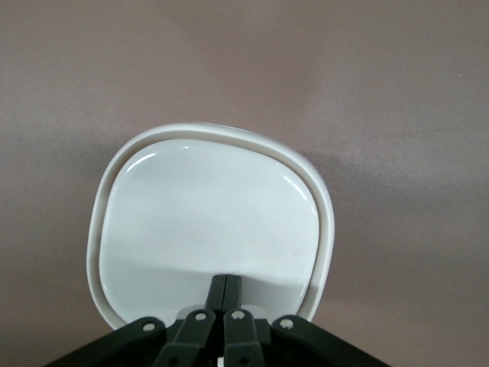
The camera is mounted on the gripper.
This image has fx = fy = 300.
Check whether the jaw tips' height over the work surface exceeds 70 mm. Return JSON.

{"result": true}

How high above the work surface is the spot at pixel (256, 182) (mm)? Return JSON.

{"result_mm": 139}

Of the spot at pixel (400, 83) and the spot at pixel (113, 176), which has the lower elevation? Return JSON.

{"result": "spot at pixel (400, 83)"}

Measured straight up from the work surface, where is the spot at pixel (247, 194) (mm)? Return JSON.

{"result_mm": 139}

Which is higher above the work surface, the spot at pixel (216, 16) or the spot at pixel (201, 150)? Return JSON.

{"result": "spot at pixel (201, 150)"}

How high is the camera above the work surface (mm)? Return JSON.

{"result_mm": 283}

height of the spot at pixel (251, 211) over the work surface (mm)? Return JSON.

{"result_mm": 138}

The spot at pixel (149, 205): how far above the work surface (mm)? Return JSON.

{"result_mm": 137}

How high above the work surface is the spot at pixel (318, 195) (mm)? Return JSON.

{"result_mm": 133}

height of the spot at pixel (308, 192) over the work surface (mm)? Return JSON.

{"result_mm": 138}

